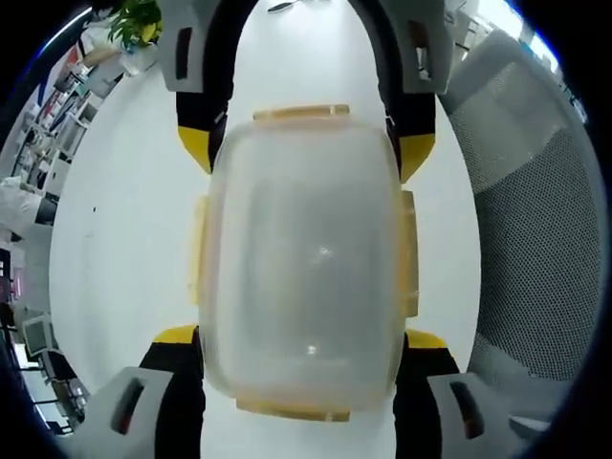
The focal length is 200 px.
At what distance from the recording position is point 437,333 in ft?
0.447

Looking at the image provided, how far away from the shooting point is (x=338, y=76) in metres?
0.204

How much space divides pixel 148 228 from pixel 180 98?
193 millimetres

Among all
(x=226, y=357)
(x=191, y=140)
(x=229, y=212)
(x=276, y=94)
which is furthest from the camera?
(x=276, y=94)

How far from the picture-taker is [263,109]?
0.673ft

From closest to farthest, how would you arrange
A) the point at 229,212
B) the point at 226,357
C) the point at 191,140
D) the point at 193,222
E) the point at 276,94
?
the point at 191,140 < the point at 226,357 < the point at 229,212 < the point at 193,222 < the point at 276,94

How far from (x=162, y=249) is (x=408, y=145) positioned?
0.796ft

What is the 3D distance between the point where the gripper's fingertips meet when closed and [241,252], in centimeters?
5.9

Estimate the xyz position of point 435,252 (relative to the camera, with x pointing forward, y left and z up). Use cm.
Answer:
(15.1, -11.7, -1.4)

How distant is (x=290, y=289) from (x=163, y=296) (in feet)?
0.507

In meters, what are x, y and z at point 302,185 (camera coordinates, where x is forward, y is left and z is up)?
(0.147, 0.000, 0.037)

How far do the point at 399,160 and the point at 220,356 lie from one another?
170 mm

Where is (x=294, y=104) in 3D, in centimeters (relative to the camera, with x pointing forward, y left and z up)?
(20.0, 1.0, 15.4)

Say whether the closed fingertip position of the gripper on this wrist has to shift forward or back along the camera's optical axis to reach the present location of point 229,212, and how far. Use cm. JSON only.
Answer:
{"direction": "forward", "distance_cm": 2.4}

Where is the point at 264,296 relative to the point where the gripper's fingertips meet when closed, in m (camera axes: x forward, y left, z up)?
(0.007, 0.024, 0.010)

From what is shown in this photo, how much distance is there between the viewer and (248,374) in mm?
114

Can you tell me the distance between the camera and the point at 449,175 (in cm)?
16.1

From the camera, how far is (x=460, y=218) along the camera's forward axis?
0.500ft

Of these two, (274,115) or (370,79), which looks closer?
(274,115)

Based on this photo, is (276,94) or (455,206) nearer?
(455,206)

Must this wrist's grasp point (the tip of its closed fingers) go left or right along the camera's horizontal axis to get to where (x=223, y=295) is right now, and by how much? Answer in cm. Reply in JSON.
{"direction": "left", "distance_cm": 5.5}

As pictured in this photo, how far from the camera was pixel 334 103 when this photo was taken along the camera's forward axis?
19.4 centimetres

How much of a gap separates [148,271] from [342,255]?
0.217 meters

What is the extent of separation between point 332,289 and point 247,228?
7.4 cm

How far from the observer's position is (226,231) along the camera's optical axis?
14.5 cm

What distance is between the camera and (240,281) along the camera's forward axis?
136 millimetres

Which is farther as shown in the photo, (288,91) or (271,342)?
(288,91)
